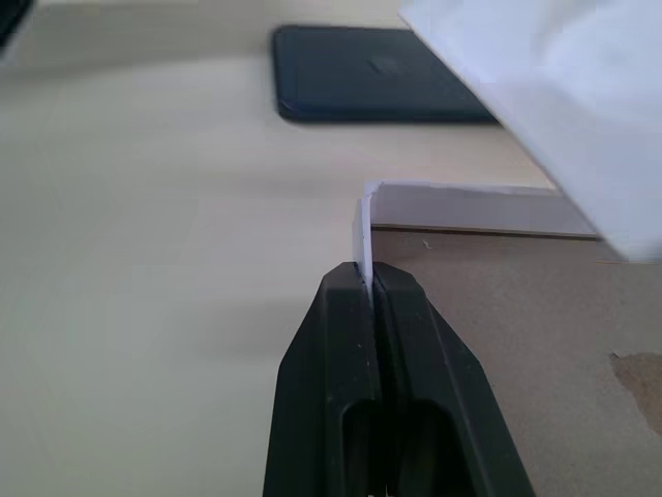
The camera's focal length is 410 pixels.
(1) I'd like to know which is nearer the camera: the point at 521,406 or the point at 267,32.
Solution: the point at 521,406
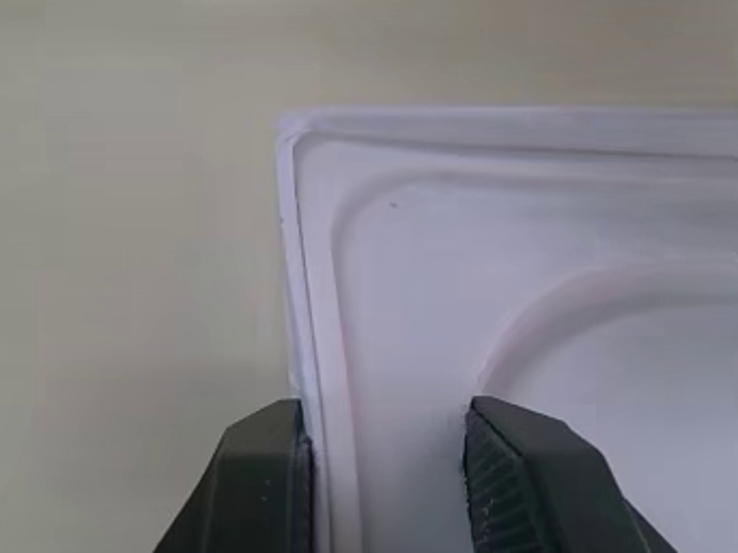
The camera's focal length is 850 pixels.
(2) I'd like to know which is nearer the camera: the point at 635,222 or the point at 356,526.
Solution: the point at 356,526
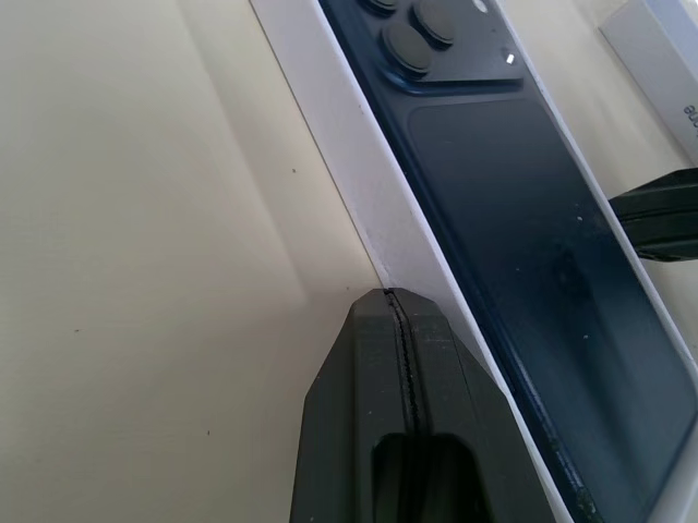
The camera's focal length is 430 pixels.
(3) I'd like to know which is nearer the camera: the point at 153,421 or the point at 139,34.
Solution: the point at 153,421
